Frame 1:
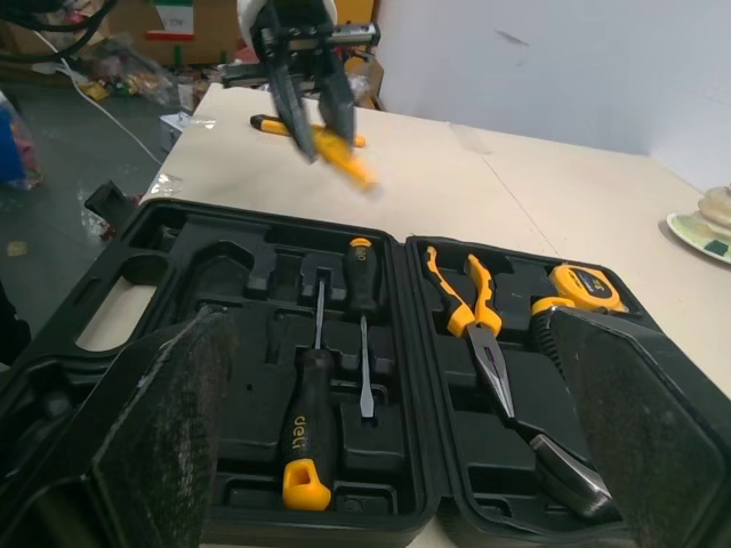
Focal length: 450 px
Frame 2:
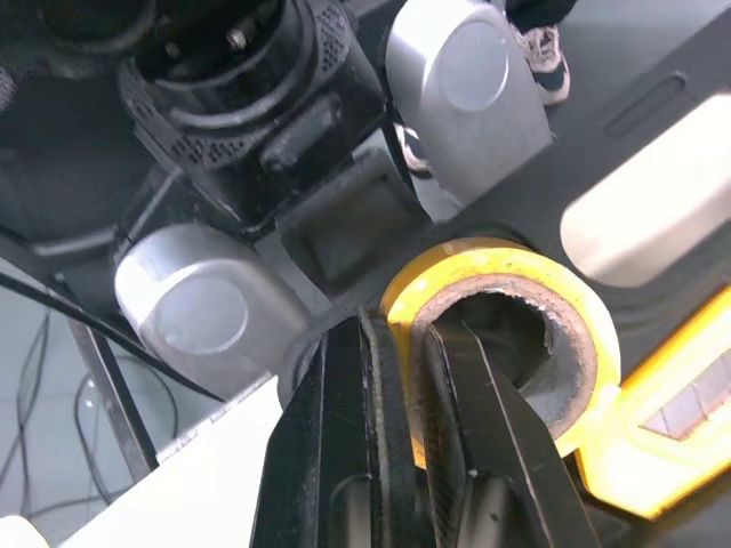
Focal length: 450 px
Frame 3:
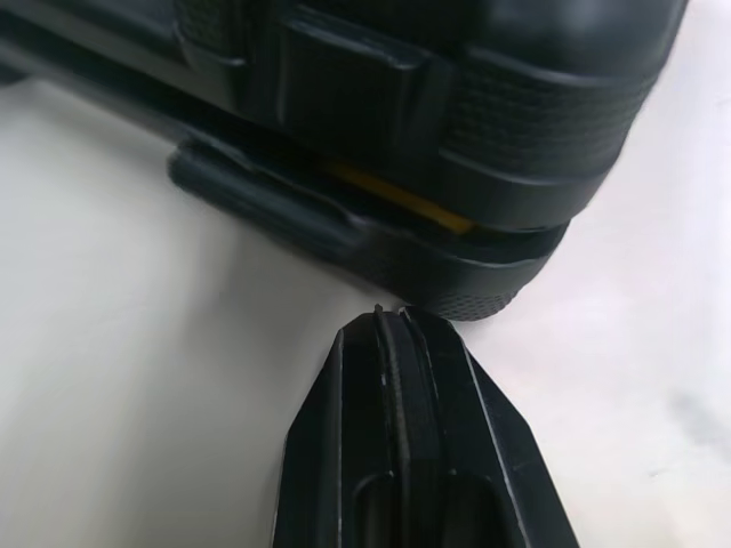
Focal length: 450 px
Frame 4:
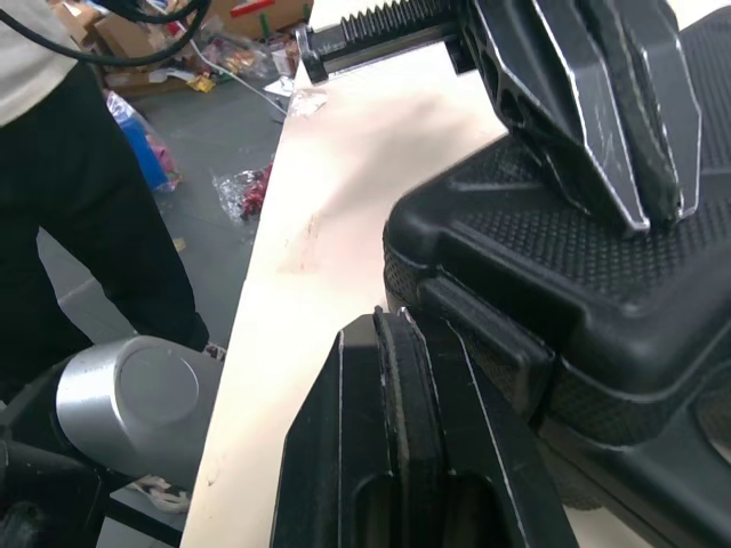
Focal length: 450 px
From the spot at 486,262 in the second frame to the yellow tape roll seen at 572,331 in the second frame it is 2.4 cm.
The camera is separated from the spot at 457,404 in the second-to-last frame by 6.3 cm.
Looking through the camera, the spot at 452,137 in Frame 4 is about 24.5 cm away.
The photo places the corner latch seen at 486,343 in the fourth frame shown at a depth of 8.2 cm.
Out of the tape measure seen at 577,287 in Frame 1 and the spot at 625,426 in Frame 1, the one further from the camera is the tape measure seen at 577,287 in Frame 1.
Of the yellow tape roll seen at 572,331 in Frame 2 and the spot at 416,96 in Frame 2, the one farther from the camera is the spot at 416,96 in Frame 2.
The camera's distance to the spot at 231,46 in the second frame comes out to 20.0 cm.
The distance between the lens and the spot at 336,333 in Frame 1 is 26.3 cm.
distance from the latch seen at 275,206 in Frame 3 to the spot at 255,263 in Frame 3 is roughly 1.6 cm
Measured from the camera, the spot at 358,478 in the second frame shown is 5.7 cm away.
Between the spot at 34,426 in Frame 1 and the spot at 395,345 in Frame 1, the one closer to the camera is the spot at 34,426 in Frame 1.
